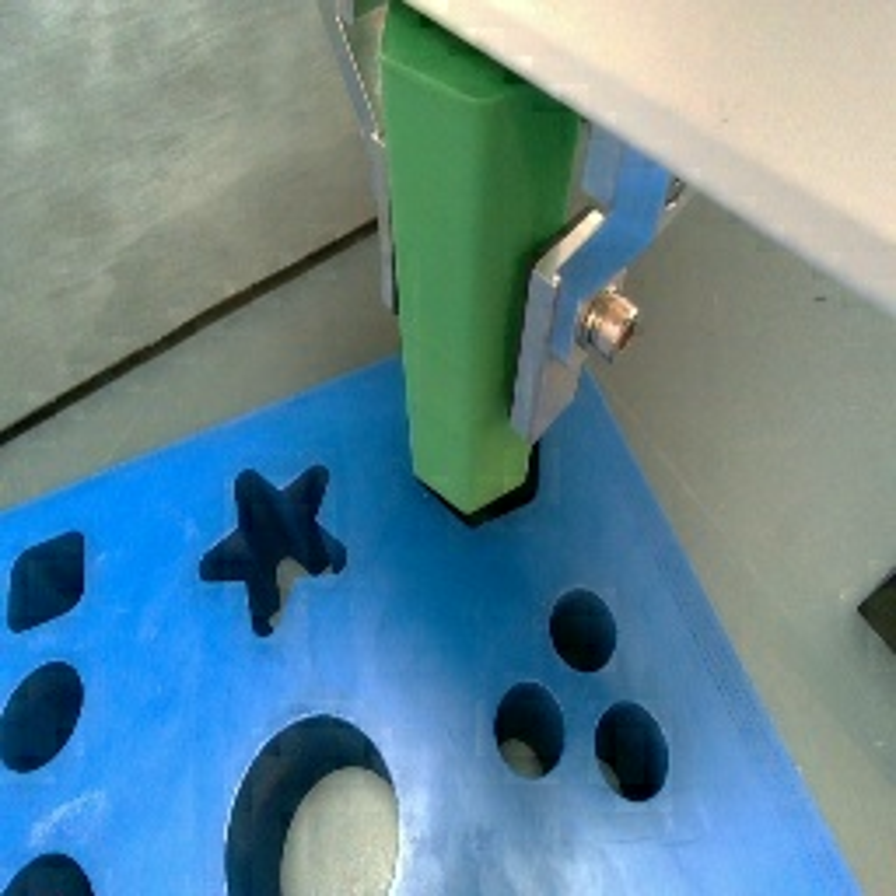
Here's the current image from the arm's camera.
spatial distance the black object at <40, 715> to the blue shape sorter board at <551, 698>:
15 centimetres
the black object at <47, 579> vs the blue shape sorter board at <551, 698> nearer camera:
The blue shape sorter board
